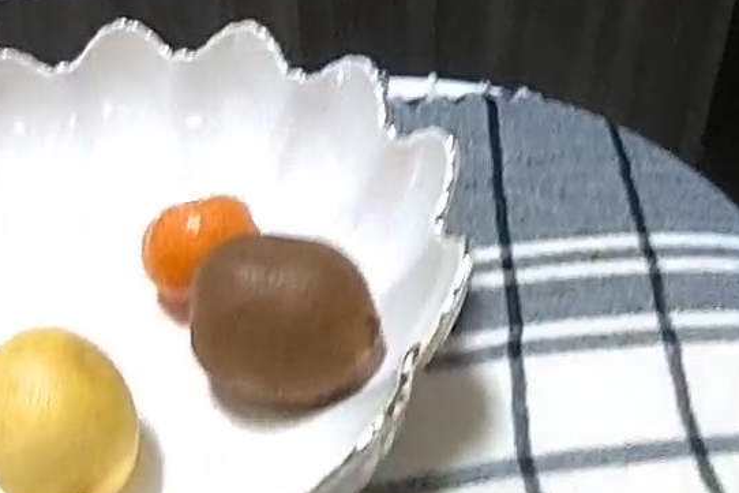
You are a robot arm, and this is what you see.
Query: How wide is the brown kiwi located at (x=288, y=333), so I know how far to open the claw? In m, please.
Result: 0.062 meters
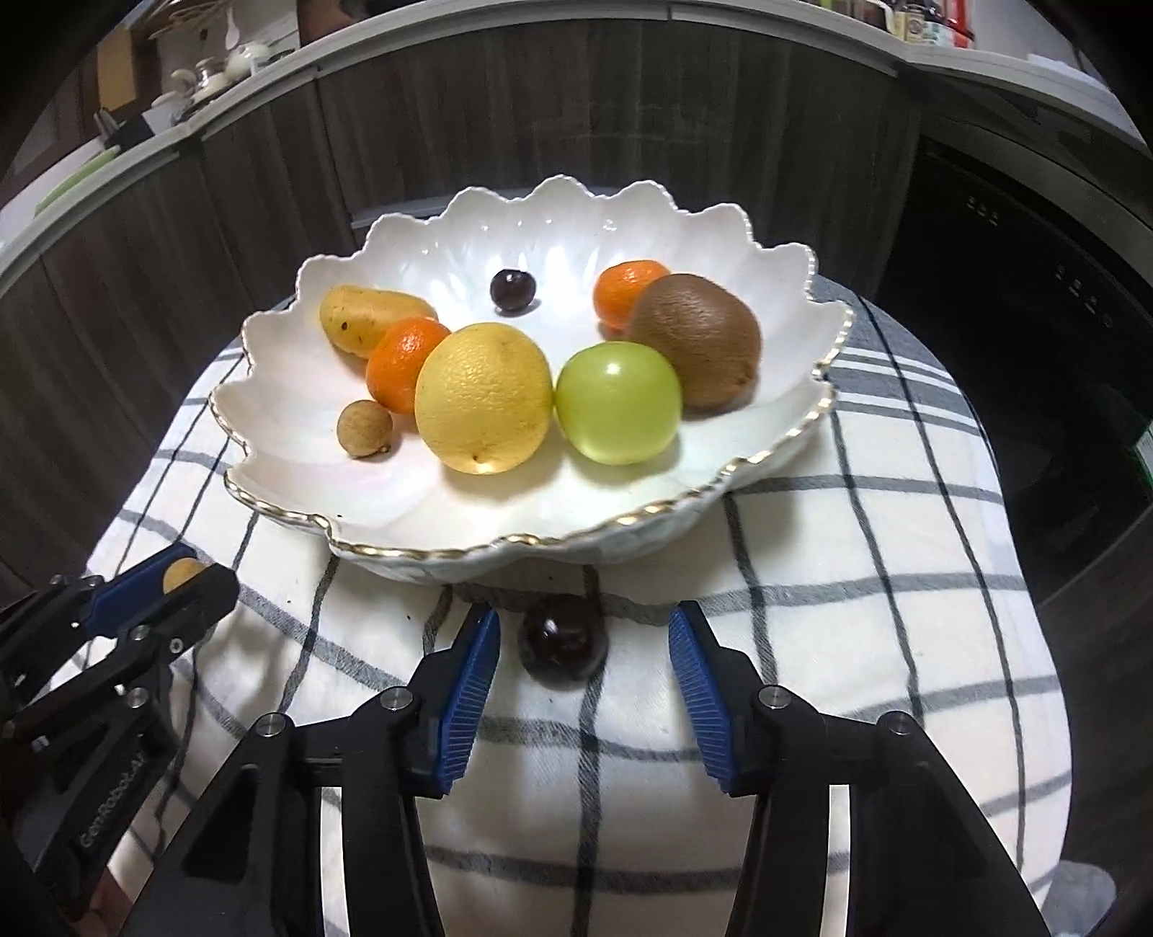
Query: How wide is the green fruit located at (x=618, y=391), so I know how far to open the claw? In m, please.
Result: 0.046 meters
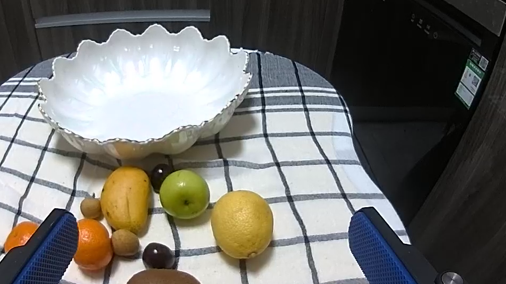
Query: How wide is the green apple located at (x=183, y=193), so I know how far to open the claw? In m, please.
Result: 0.047 meters
